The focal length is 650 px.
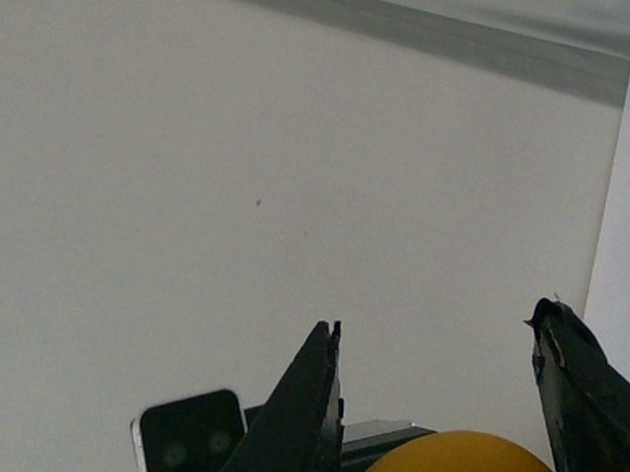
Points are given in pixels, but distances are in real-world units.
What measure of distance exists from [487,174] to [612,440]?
0.745 m

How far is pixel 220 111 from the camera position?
80.5cm

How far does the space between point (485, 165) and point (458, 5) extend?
7.94 inches

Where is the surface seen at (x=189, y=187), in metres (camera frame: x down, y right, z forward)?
(-0.060, -0.152, 0.802)

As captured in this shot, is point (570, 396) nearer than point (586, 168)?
Yes

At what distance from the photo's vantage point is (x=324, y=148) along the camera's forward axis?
0.799 m

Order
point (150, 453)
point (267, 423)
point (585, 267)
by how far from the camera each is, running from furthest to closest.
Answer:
point (585, 267) > point (150, 453) > point (267, 423)

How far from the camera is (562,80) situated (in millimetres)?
796

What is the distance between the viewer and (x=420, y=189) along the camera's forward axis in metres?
0.792

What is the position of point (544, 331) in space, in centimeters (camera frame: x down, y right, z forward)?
(1.5, 3.6, 10.0)

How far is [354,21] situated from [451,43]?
5.03 inches

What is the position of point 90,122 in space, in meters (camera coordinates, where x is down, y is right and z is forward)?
(-0.141, -0.277, 0.810)

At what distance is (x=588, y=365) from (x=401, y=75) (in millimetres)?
753

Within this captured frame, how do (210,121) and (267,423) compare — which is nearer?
(267,423)

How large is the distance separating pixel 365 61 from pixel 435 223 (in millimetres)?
223

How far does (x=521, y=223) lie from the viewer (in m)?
0.786

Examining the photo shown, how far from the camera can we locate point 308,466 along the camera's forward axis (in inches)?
2.79

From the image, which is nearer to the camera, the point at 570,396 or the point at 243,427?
the point at 570,396

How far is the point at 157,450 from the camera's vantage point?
21.6cm

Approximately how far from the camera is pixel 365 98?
80.1 centimetres

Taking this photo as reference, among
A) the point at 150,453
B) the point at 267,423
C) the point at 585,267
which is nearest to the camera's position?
the point at 267,423

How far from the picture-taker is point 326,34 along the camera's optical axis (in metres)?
0.807

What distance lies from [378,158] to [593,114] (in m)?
0.280
